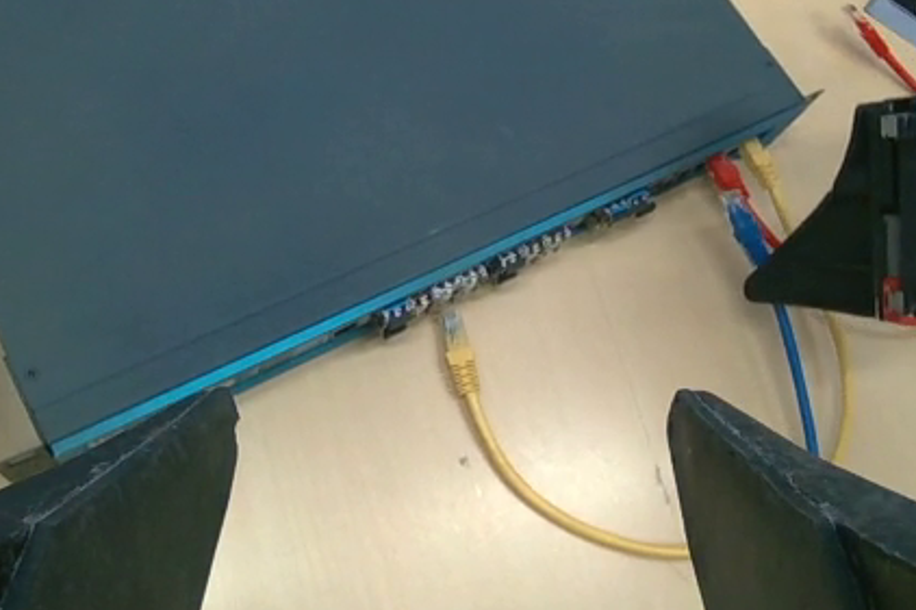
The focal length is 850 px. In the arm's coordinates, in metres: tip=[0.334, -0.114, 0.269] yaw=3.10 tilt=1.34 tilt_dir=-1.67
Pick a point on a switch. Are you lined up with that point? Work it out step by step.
Switch: pixel (287, 83)
Going straight down, the gripper lands at: (329, 590)
Error right in the image ≈ -0.042 m
Error up in the image ≈ 0.226 m
Image right, in the arm's axes = (cos(yaw), sin(yaw)) = (cos(3.10), sin(3.10)) = (-0.999, 0.042)
Image up, in the arm's axes = (-sin(yaw), cos(yaw)) = (-0.042, -0.999)
Move = error right · image right + error up · image up = -0.042 · (-0.999, 0.042) + 0.226 · (-0.042, -0.999) = (0.032, -0.228) m
Goal = tip + move = (0.334, -0.114) + (0.032, -0.228) = (0.366, -0.342) m
Distance to move = √(0.032² + (-0.228)²) = 0.230 m
Lined up (within 0.02 m)? 0.230 ≥ 0.02, so no
